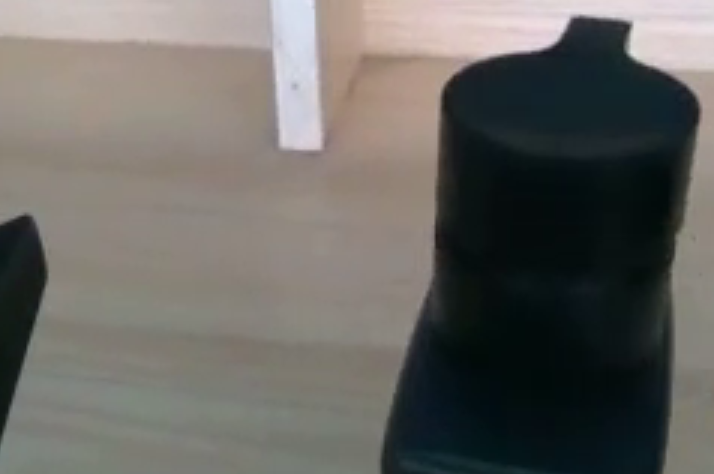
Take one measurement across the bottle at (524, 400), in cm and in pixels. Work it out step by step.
Physical span ~ 3.3 cm
Endpoints: (400, 383), (668, 421)
Span in pixels = sqrt((668 - 400)**2 + (421 - 383)**2) = 271 px
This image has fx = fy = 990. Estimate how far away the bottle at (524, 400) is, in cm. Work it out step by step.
Distance from the camera = focal length * physical span / span in pixels = 990 * 3.3 / 271 = 12.1 cm
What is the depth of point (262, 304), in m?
0.316
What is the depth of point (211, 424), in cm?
27.3
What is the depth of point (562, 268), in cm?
11.3
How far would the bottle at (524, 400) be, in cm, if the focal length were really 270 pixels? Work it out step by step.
Distance from the camera = focal length * physical span / span in pixels = 270 * 3.3 / 271 = 3.3 cm
